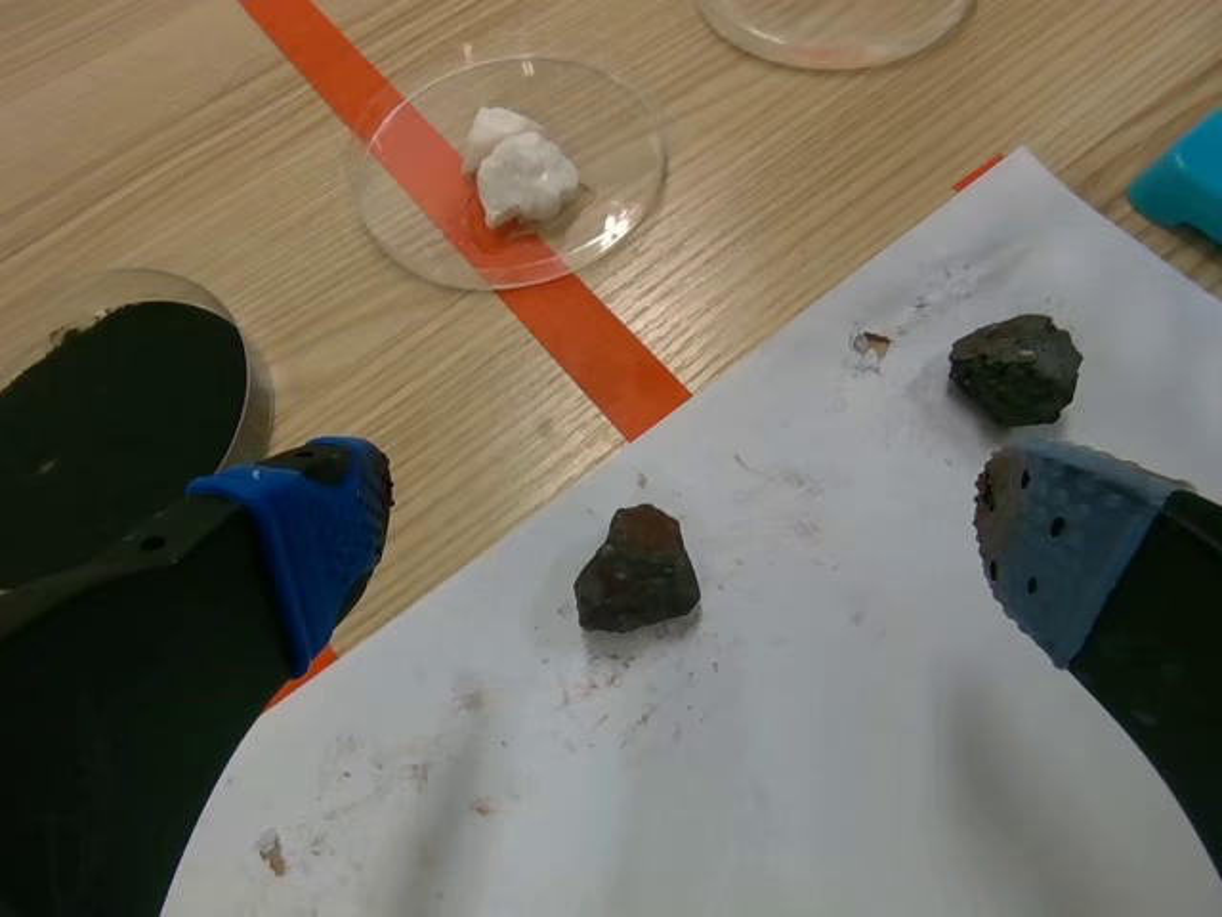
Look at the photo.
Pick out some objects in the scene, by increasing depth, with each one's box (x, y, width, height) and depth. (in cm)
- dark brown rock: [575, 504, 126, 128], 14.5 cm
- white paper sheet: [164, 153, 1058, 764], 15.0 cm
- dark brown rock: [951, 315, 132, 113], 16.2 cm
- dish of black powder: [0, 302, 246, 286], 18.7 cm
- white rock: [477, 132, 102, 97], 19.9 cm
- clear glass dish: [0, 269, 273, 199], 20.5 cm
- white rock: [462, 107, 80, 69], 20.8 cm
- clear glass dish: [348, 55, 318, 235], 21.6 cm

